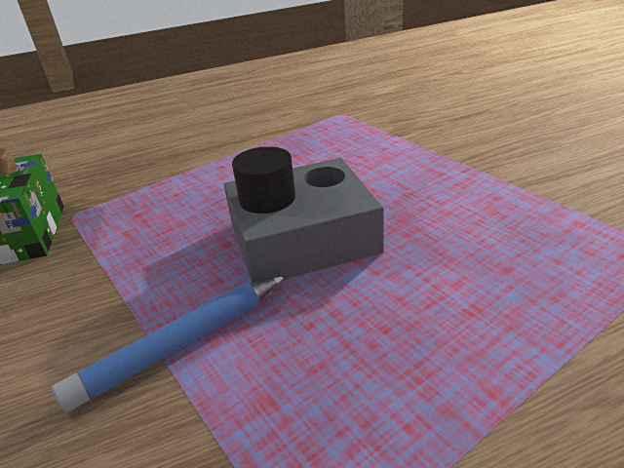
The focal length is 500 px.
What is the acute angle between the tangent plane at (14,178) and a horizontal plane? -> 1 deg
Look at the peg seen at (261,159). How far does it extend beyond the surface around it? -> 0.03 m
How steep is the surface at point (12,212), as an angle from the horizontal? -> 90 deg
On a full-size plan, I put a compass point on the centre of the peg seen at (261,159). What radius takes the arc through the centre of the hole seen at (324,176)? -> 0.05 m
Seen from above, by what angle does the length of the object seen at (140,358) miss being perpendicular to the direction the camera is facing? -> 38 deg
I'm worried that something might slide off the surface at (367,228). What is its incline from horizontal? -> 90 deg
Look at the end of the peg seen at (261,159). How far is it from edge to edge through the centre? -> 0.04 m
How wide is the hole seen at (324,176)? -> 0.03 m
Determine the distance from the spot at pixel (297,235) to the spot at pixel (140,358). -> 0.12 m
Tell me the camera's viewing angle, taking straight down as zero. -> 54 deg
